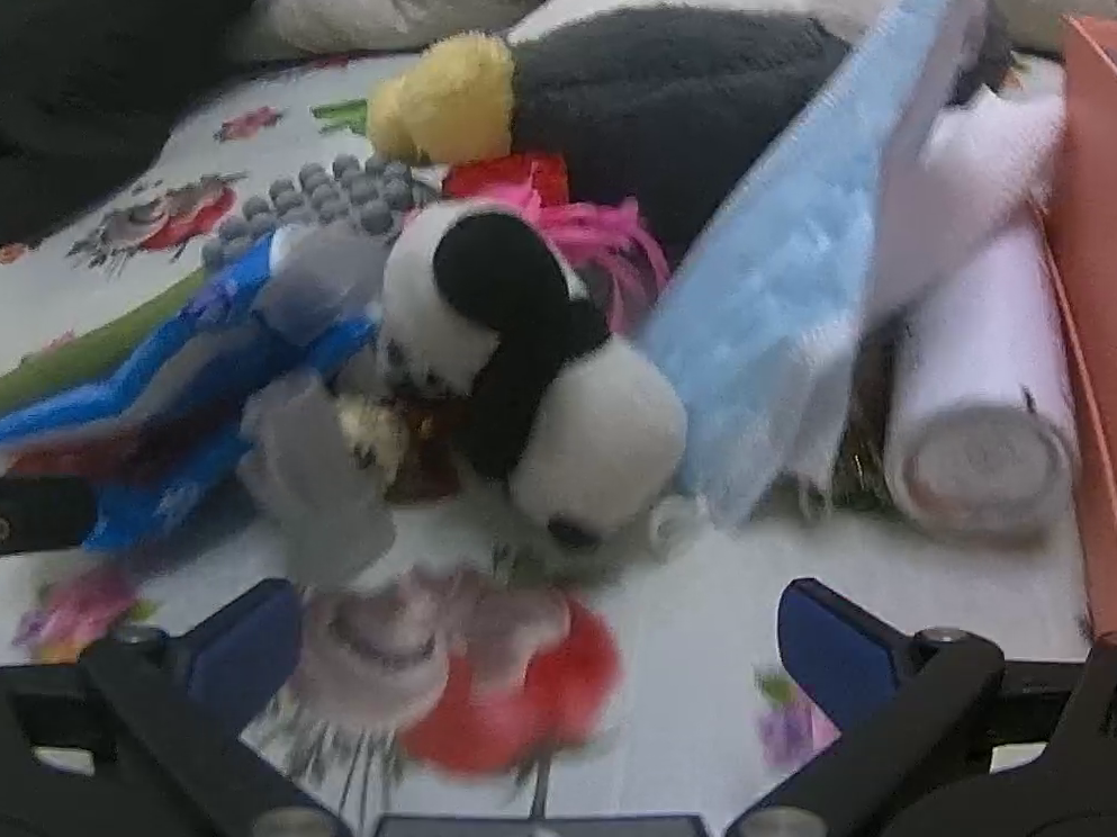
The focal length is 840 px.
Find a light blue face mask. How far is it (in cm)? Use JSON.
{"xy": [755, 331], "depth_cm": 24.9}
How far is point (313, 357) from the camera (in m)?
0.259
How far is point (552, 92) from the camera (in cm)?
27.0
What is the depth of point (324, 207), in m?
0.337
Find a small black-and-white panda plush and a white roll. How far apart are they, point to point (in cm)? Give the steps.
Small black-and-white panda plush: at (574, 417), depth ≈ 22.6 cm
White roll: at (980, 448), depth ≈ 21.1 cm
Difference in the image plane ≈ 11.4 cm
Depth difference = 22.6 − 21.1 = 1.5 cm
Distance = √(difference in the image plane² + depth difference²) = √(11.4² + 1.5²) = 11.5 cm
